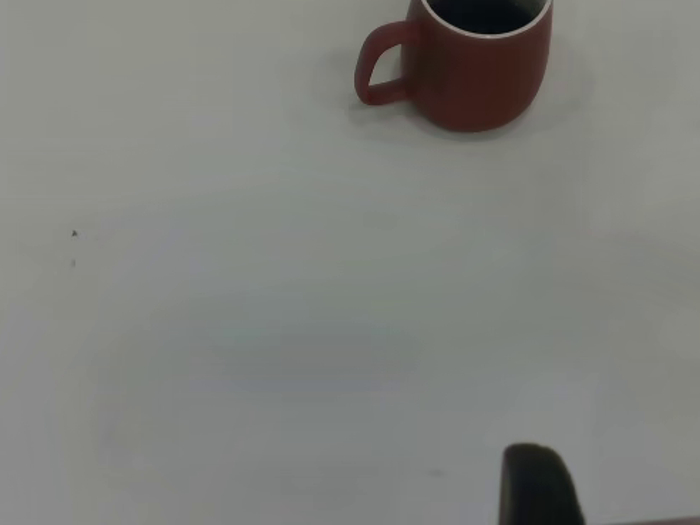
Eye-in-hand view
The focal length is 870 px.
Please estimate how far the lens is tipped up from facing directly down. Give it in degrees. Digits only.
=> 29
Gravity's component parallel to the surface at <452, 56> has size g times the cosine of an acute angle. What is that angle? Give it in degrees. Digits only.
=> 2
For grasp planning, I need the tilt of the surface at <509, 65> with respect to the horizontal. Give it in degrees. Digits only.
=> 89
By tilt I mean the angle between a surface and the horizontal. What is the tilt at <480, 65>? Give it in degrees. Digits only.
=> 89
